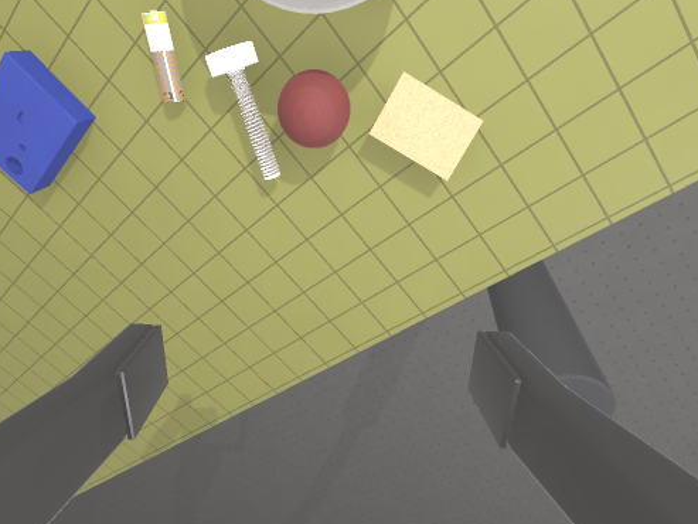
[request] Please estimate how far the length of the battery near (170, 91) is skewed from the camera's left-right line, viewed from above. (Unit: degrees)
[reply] 87 deg
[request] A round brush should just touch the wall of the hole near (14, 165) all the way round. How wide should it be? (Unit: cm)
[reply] 1.8 centimetres
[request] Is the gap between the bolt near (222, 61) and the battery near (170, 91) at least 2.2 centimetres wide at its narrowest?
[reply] yep
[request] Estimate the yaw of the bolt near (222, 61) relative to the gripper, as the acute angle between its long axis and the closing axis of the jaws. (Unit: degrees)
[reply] 72 deg
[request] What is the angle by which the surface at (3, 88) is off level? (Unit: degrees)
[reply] 0 deg
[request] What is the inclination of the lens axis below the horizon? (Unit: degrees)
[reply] 61 deg
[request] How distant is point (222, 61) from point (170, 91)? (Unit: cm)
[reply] 6.6 centimetres
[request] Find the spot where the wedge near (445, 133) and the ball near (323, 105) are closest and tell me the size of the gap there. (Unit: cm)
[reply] 1.9 centimetres
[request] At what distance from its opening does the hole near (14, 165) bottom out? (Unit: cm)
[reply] 1.2 centimetres
